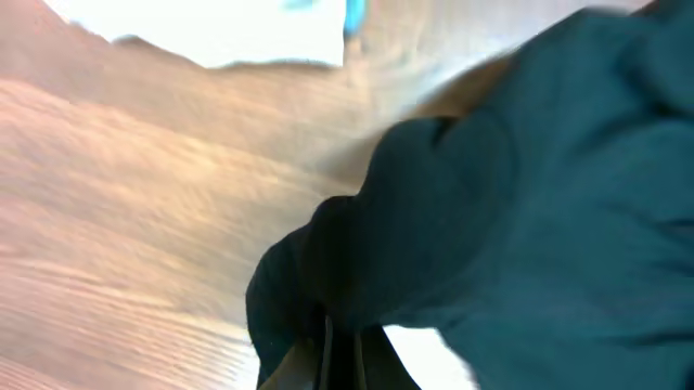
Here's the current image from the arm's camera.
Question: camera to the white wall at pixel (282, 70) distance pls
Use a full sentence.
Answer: This photo doesn't show any white wall.

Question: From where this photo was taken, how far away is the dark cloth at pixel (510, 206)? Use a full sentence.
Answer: From where the picture was taken, the dark cloth at pixel (510, 206) is about 0.291 metres away.

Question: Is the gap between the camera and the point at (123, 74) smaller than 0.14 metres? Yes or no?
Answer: No.

